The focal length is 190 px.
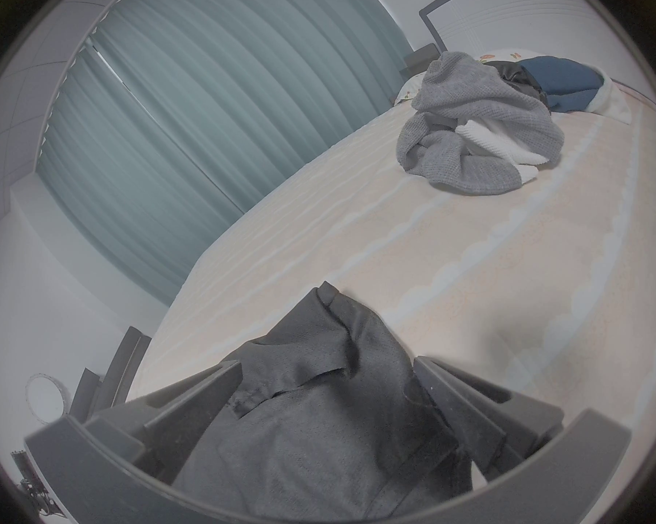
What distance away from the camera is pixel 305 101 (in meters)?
0.97

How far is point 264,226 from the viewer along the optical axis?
501mm

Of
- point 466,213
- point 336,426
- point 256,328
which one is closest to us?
point 336,426

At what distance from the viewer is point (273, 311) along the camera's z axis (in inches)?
8.21

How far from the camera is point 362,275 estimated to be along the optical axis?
0.17 m

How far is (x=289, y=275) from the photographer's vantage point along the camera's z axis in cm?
24.1

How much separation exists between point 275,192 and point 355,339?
870mm

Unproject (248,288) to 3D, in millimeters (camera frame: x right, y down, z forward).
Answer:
(-131, 43, 292)

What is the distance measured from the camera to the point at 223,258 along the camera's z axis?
1.876 feet

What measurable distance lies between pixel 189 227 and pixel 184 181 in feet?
1.27

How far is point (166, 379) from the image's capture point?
0.27 m

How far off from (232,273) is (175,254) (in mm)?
1599

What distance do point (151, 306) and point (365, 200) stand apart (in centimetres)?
255.4

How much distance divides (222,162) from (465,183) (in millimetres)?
1427

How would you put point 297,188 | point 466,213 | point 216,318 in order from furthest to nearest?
point 297,188
point 216,318
point 466,213

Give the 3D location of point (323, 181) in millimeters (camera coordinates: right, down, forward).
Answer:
(-10, -203, 456)

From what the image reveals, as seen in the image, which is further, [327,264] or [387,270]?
[327,264]

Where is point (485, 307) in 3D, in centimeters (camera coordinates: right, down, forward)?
(9.3, 2.6, 9.0)

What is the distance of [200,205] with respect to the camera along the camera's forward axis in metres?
1.25

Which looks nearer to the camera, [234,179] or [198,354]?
[198,354]

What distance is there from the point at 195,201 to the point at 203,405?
63.27 inches

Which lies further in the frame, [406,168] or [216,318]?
[216,318]

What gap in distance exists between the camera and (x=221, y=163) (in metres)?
1.11
